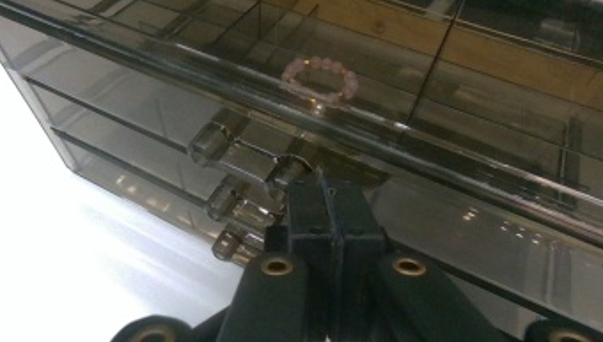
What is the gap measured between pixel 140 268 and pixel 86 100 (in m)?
0.080

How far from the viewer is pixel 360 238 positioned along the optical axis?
0.075 metres

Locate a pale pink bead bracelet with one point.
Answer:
(320, 78)

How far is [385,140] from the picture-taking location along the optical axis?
97 millimetres

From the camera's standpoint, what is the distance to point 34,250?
0.578 ft

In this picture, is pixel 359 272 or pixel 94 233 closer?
pixel 359 272

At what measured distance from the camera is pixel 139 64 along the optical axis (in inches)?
4.44

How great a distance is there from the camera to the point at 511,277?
8.9 centimetres

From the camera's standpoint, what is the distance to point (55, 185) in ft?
0.655

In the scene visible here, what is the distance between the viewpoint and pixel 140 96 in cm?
12.6

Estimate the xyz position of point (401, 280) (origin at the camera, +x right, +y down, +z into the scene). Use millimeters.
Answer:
(17, 19, 67)

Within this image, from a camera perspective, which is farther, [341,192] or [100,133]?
[100,133]

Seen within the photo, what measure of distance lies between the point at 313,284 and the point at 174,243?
4.98 inches

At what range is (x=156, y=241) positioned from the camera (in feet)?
0.607

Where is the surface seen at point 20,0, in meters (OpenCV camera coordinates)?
(-0.092, -0.056, 0.123)

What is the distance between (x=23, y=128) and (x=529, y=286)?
26.0 cm

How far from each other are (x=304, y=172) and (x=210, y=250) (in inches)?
4.06

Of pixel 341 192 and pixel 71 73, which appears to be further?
pixel 71 73
